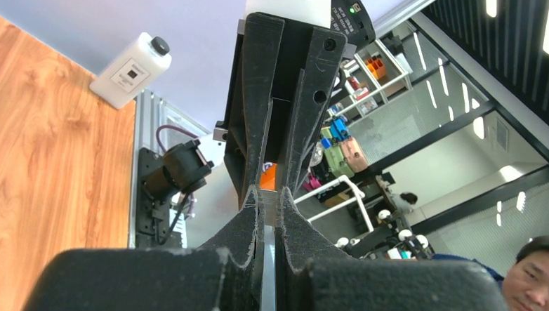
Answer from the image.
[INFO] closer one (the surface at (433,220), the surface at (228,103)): the surface at (228,103)
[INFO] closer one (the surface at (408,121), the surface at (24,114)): the surface at (24,114)
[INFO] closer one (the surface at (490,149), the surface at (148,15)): the surface at (148,15)
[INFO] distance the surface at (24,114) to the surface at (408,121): 4.29m
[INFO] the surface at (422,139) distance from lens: 3.99m
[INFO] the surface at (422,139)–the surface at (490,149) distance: 0.76m
